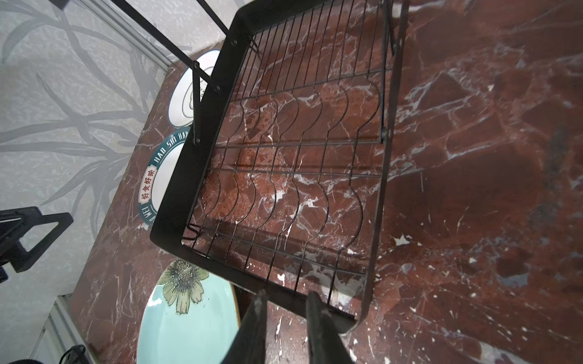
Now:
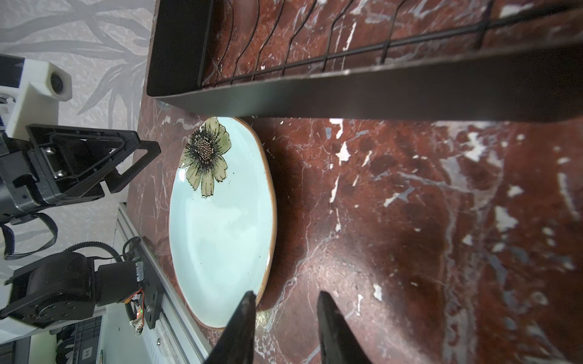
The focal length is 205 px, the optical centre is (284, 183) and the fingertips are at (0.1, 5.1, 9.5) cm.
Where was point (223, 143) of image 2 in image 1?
[202, 272]
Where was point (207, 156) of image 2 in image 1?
[186, 278]
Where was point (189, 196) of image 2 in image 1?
[163, 311]
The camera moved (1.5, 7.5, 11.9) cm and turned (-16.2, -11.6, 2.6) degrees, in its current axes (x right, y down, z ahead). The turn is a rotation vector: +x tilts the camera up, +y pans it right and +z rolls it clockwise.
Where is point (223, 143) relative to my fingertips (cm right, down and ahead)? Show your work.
Match in image 1: (202, 272)
Lens distortion: small, but non-square pixels can throw off triangulation
Depth ~ 22.4 cm
Right of the camera ~ -6.6 cm
Down from the camera ~ -4.1 cm
Offset = (right, down, depth) - fingertips = (-6.6, -4.1, 22.4) - (0.1, 5.1, 9.5) = (-6.7, -9.2, 12.9) cm
Between the fingers? no
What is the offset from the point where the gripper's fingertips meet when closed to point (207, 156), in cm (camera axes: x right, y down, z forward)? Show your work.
Match in image 1: (186, 278)
Lens distortion: small, but non-square pixels can throw off triangulation
Depth ~ 24.8 cm
Right of the camera ~ -9.3 cm
Down from the camera ~ -3.0 cm
Offset = (right, down, depth) - fingertips = (-9.3, -3.0, 24.8) - (0.1, 5.1, 9.5) = (-9.4, -8.1, 15.3) cm
Between the fingers? no
